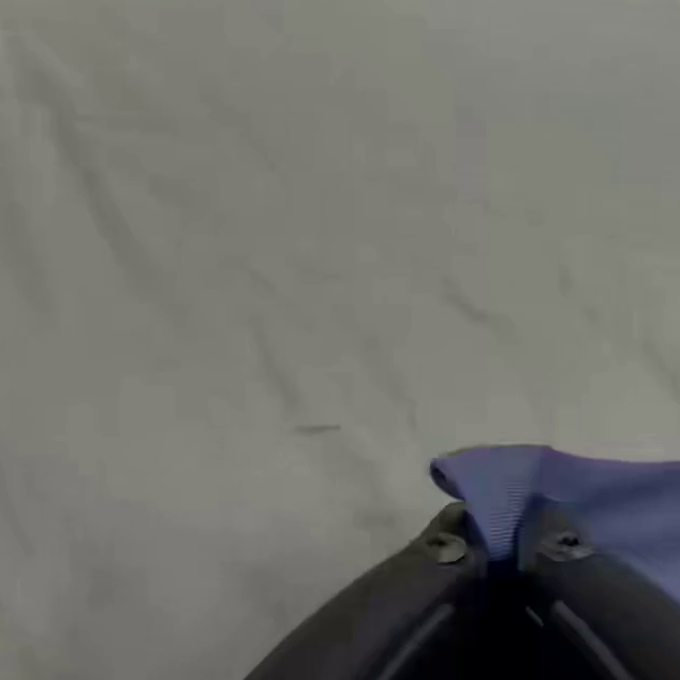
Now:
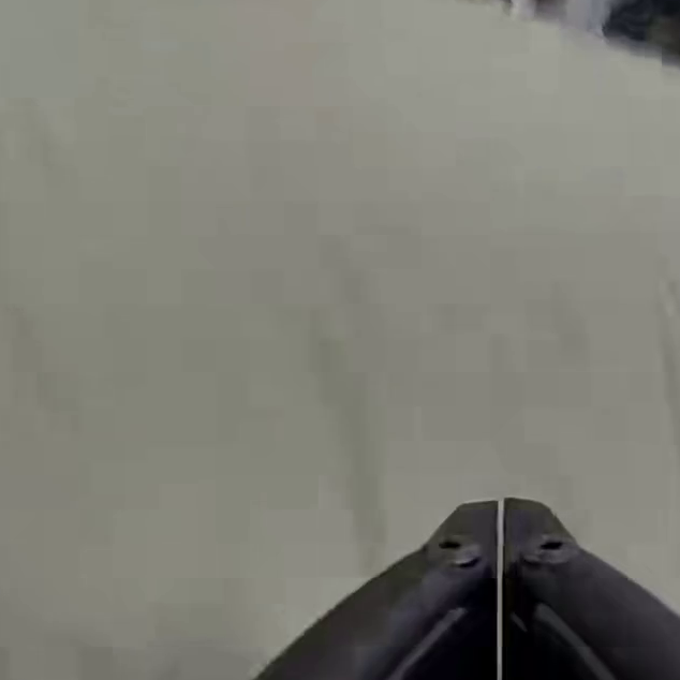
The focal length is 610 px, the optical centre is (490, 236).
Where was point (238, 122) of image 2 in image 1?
[246, 139]
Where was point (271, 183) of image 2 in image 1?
[290, 222]
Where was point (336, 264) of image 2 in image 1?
[379, 330]
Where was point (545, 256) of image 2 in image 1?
[646, 271]
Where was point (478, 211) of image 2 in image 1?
[558, 218]
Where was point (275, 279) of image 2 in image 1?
[301, 367]
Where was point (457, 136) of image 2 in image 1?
[522, 111]
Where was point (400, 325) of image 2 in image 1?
[469, 410]
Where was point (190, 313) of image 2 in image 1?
[198, 434]
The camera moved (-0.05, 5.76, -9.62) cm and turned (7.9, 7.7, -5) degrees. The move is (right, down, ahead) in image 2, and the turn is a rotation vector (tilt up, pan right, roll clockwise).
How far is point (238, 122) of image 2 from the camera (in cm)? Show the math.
In image 1: (246, 139)
Lens distortion: too large to triangulate
Estimated depth ≈ 42.1 cm
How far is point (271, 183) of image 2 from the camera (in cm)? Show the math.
In image 1: (290, 222)
Lens distortion: too large to triangulate
Estimated depth ≈ 38.6 cm
